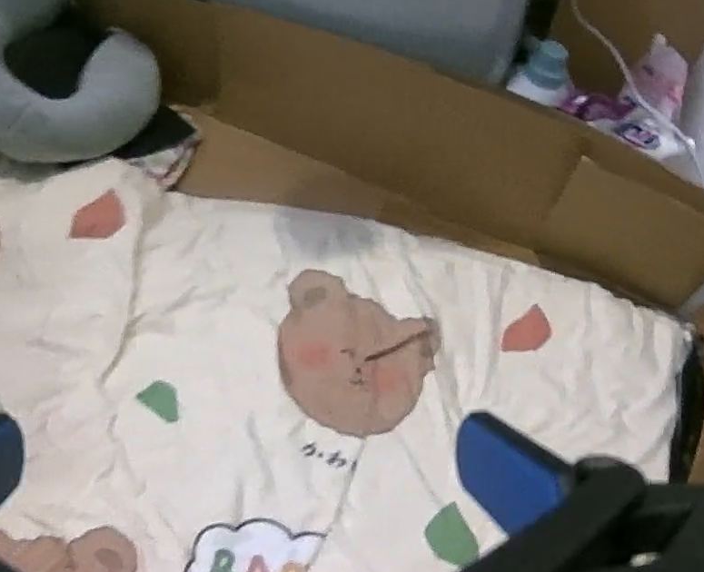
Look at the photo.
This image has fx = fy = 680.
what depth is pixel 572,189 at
31.3 inches.
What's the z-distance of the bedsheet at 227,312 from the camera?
30.8 inches.
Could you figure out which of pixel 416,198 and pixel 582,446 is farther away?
Pixel 416,198.
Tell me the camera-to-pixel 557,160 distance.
31.4 inches.
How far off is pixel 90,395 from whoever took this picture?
27.6 inches.
